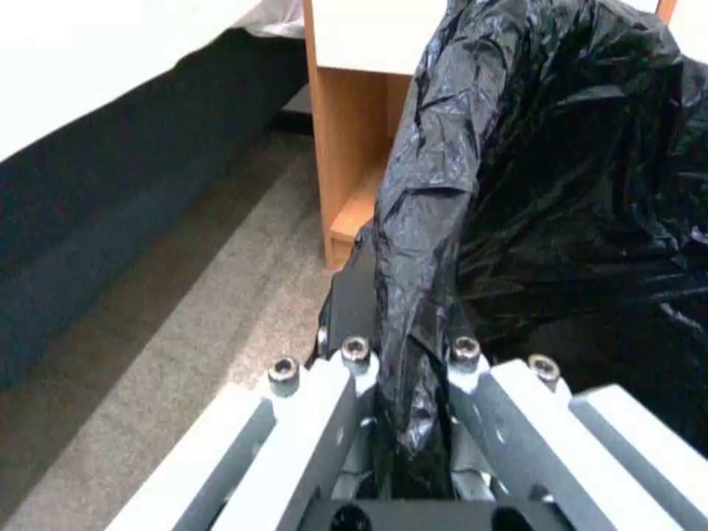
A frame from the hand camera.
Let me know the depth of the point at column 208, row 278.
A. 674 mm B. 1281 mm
A
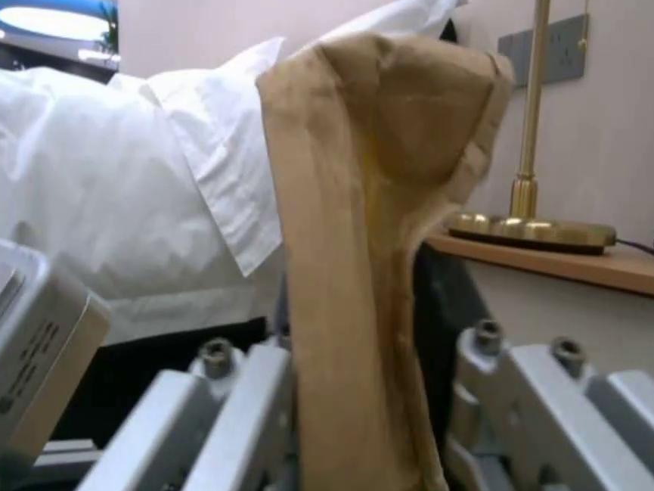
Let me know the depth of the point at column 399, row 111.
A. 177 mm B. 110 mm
B
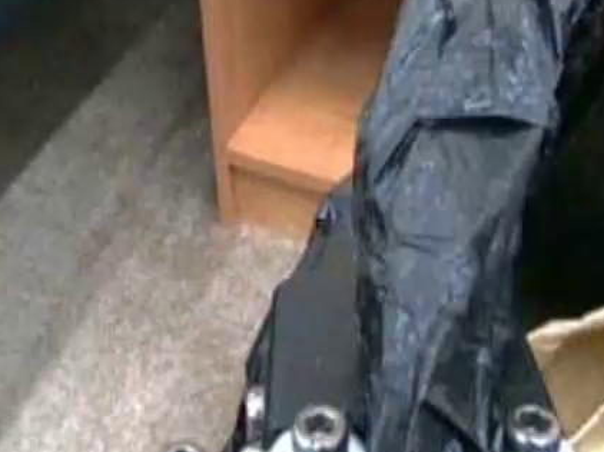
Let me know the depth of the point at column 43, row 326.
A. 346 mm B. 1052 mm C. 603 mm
C
